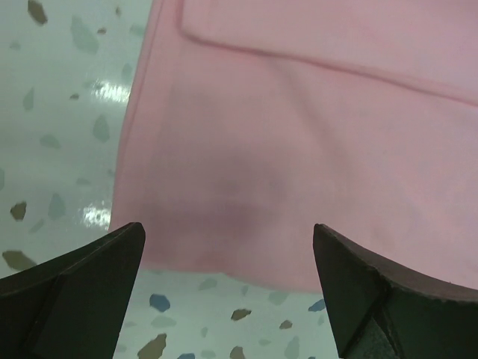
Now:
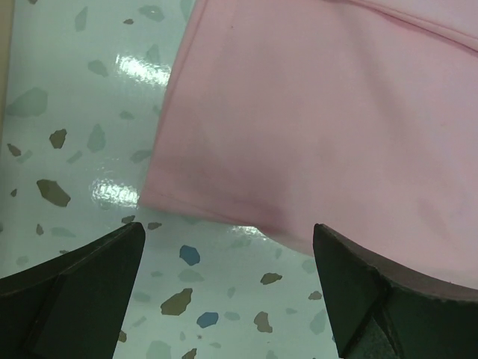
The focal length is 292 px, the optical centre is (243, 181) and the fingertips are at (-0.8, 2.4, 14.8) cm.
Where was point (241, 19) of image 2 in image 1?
[183, 72]
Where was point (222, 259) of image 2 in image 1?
[192, 302]
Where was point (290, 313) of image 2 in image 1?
[264, 344]
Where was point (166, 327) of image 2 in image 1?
out of view
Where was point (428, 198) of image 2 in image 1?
[380, 221]
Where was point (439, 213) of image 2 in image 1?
[392, 234]
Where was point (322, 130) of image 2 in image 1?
[271, 171]
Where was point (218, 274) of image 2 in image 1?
[189, 317]
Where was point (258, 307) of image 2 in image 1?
[232, 342]
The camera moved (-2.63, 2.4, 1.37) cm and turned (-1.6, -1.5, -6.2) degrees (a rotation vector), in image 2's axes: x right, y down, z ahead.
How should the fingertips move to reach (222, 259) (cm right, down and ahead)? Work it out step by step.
In image 1: (192, 302)
Lens distortion: small
With the camera's turn undone = (192, 302) rotated by (1.6, 1.5, 6.2) degrees = (188, 286)
Shift in x = 188 − 222 = -34 px
Pixels from centre = 188 − 243 = -55 px
Depth = (focal length × move right − pixels from centre × move ahead) / shift = (292 × (-2.63) − (-55) × 1.37) / (-34) = (-767.96 − (-75.35)) / (-34) = -692.61 / (-34) = 20.4 cm
Right of the camera = (x − centre x) × depth / focal length = (222 − 243) × 20.4 / 292 = -1.5 cm
Down from the camera = (y − centre y) × depth / focal length = (259 − 181) × 20.4 / 292 = 5.4 cm
Offset = (right, down, depth) − fingertips = (-1.5, 5.4, 20.4) − (-0.8, 2.4, 14.8) = (-0.7, 3.0, 5.6) cm
Between the fingers? no
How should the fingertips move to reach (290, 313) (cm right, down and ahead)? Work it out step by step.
In image 1: (264, 344)
Lens distortion: small
With the camera's turn undone = (264, 344) rotated by (1.6, 1.5, 6.2) degrees = (254, 335)
Shift in x = 254 − 290 = -36 px
Pixels from centre = 254 − 243 = 11 px
Depth = (focal length × move right − pixels from centre × move ahead) / shift = (292 × (-2.63) − 11 × 1.37) / (-36) = (-767.96 − 15.07) / (-36) = -783.03 / (-36) = 21.8 cm
Right of the camera = (x − centre x) × depth / focal length = (290 − 243) × 21.8 / 292 = 3.5 cm
Down from the camera = (y − centre y) × depth / focal length = (313 − 181) × 21.8 / 292 = 9.9 cm
Offset = (right, down, depth) − fingertips = (3.5, 9.9, 21.8) − (-0.8, 2.4, 14.8) = (4.3, 7.5, 7.0) cm
Between the fingers? no
